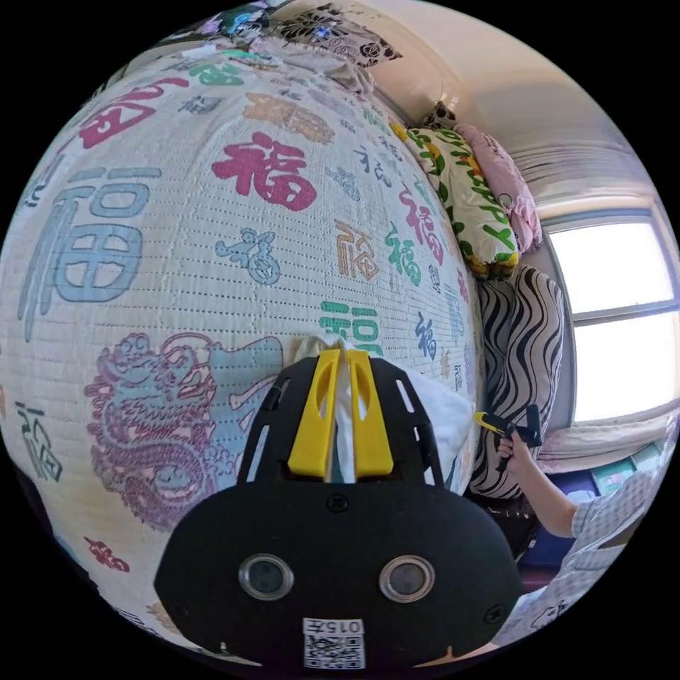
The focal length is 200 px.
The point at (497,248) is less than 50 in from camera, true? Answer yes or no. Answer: yes
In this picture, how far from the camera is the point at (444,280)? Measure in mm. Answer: About 510 mm.
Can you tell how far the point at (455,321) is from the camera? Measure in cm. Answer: That's 54.1 cm.
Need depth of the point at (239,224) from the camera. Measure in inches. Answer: It's 6.3 in away.
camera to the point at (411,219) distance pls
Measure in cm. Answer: The point at (411,219) sits about 41.8 cm away.
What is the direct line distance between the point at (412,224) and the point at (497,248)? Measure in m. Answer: Around 0.651 m.
